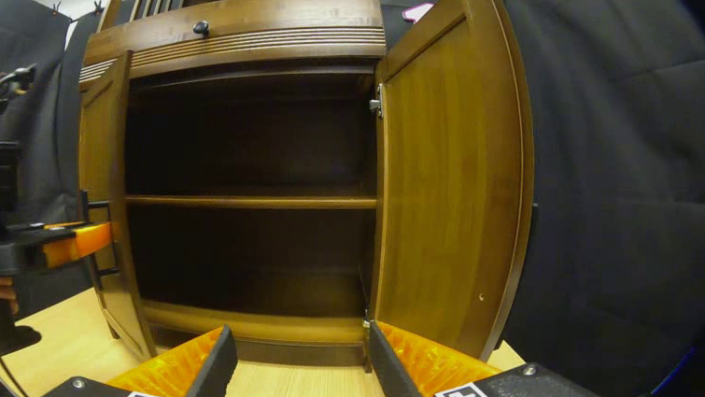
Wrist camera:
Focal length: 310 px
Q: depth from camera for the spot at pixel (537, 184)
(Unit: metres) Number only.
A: 0.969
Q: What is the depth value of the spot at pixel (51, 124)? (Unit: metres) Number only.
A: 0.757
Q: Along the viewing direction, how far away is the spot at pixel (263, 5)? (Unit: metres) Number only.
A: 0.389
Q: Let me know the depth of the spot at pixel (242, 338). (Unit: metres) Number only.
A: 0.509
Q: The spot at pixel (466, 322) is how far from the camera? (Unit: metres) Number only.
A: 0.200
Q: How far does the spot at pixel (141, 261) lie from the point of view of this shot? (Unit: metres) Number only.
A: 0.631
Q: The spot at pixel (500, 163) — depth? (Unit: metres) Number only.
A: 0.172
